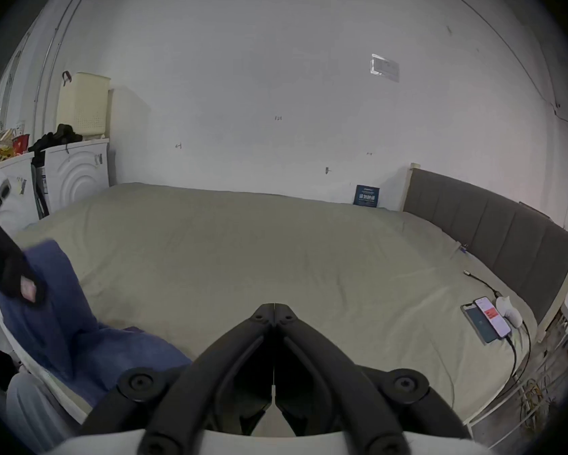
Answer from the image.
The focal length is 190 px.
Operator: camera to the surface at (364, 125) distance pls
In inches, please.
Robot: 40.7 in
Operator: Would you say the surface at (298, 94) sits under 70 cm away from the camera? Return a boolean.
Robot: False
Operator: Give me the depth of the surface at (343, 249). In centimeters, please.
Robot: 57.7 cm
